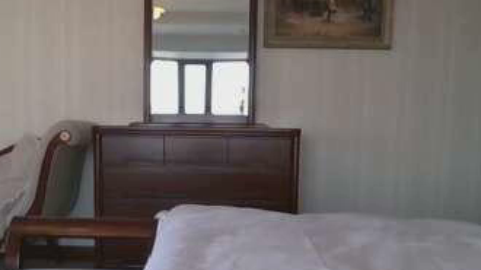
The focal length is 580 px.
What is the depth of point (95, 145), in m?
3.225
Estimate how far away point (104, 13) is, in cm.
359.6
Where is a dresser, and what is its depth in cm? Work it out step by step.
Pixel: (149, 168)
Opposite edges: (95, 170), (298, 170)
Span in pixels = 298 - 95 = 203 px
Actual span ≈ 113.7 cm
Distance from the camera = focal length · actual span / span in pixels = 580 · 113.7 / 203 = 324.9 cm
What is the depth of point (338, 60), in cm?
361.9
